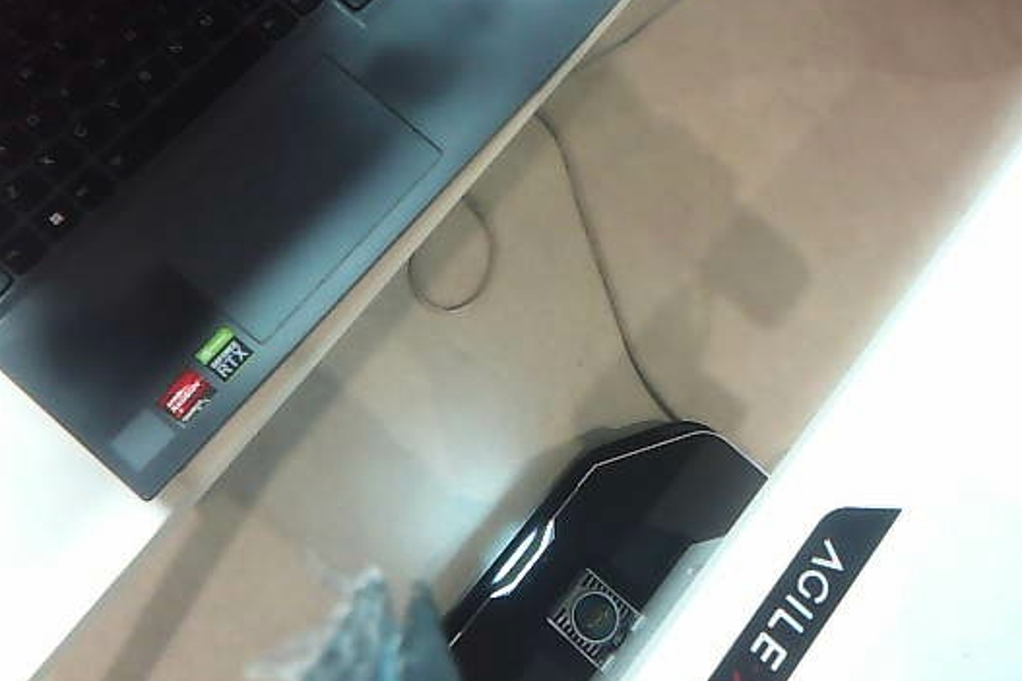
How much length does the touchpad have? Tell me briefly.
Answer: It's about 11.9 cm long.
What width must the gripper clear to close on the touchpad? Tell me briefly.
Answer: It measures about 8.1 cm.
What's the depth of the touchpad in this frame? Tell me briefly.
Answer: I'd say 40.2 cm.
